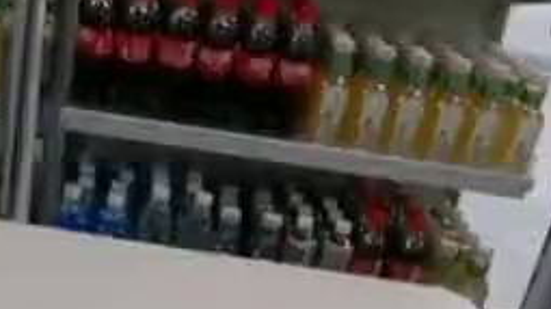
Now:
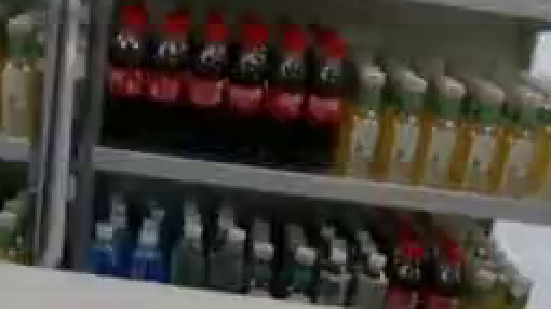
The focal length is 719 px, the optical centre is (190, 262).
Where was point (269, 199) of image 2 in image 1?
[237, 164]
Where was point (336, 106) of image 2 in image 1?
[306, 73]
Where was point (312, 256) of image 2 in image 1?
[278, 221]
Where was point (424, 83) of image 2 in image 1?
[394, 51]
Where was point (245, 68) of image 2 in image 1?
[216, 30]
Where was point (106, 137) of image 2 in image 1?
[75, 97]
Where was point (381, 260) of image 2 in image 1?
[347, 227]
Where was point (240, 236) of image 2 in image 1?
[208, 200]
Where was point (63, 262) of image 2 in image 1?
[31, 221]
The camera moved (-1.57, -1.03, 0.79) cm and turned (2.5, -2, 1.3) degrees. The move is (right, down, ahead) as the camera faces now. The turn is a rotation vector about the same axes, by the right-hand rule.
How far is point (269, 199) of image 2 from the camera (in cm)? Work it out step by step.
Match in image 1: (237, 164)
Lens distortion: small
With the camera's turn undone = (237, 164) rotated by (-2.5, 2, -1.3) degrees = (260, 194)
Parallax in x = 260 - 269 = -9 px, too small to triangulate
Estimated depth ≈ 154.2 cm
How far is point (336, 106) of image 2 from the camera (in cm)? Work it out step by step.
Match in image 1: (306, 73)
Lens distortion: small
With the camera's turn undone = (306, 73) rotated by (-2.5, 2, -1.3) degrees = (327, 102)
Parallax in x = 327 - 336 = -9 px, too small to triangulate
Estimated depth ≈ 126.8 cm
